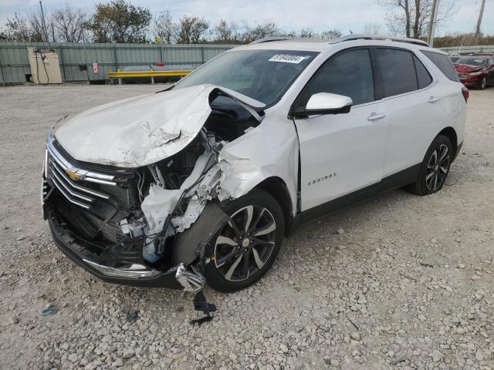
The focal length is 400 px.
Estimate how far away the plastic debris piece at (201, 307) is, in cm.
270.3
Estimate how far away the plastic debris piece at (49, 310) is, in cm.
279.5
